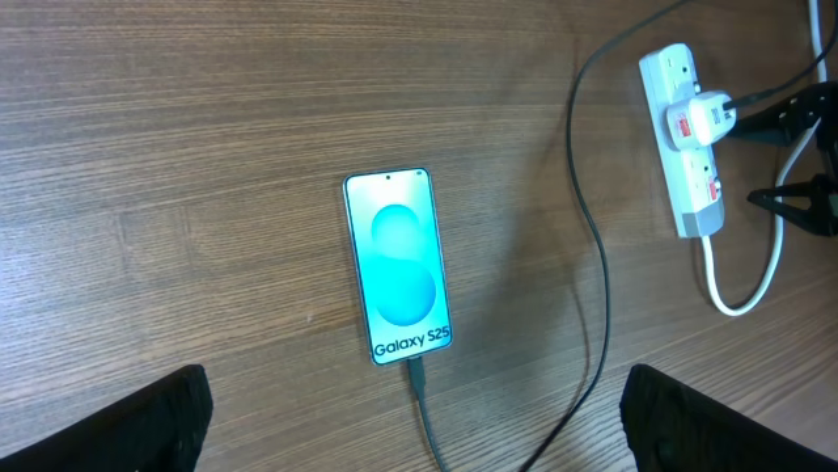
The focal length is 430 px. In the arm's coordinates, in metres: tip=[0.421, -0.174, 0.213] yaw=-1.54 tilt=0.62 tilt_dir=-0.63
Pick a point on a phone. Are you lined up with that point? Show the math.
Phone: pixel (390, 211)
Where the gripper would land if it went straight down: (289, 289)
Gap right in the picture ≈ 0.073 m
Gap up in the picture ≈ 0.058 m
Picture right, in the arm's axes = (cos(yaw), sin(yaw)) = (cos(-1.54), sin(-1.54)) = (0.031, -1.000)
Picture up, in the arm's axes = (-sin(yaw), cos(yaw)) = (1.000, 0.031)
Move = gap right × picture right + gap up × picture up = 0.073 × (0.031, -1.000) + 0.058 × (1.000, 0.031) = (0.060, -0.071) m
New position = tip + move = (0.421, -0.174) + (0.060, -0.071) = (0.481, -0.245) m
Distance to move = √(0.060² + (-0.071)²) = 0.093 m
Lined up (within 0.02 m)? 0.093 ≥ 0.02, so no
